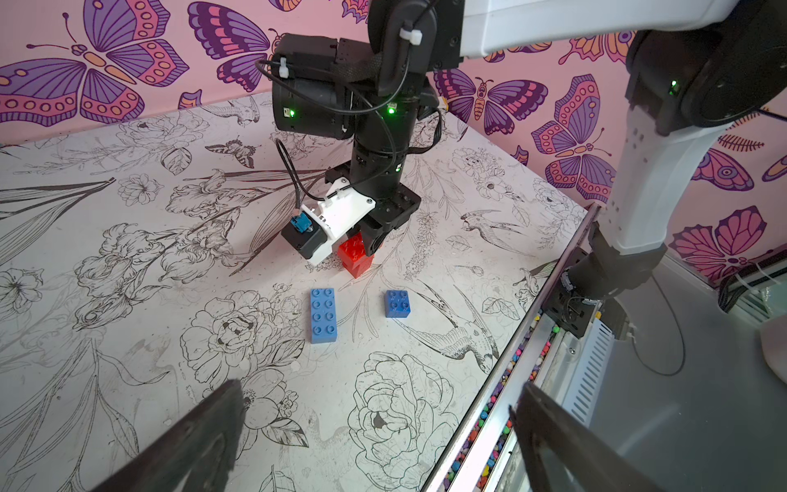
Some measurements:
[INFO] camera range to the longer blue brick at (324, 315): 14.0 in
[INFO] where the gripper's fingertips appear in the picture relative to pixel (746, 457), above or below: above
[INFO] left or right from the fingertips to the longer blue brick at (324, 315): left
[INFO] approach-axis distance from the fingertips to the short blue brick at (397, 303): 9.7 in
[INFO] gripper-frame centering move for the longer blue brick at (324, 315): 2.9 in left, then 6.1 in down
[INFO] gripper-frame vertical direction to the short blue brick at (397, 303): down
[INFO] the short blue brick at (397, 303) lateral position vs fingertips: 0.9 in right
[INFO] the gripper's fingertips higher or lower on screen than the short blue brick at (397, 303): lower
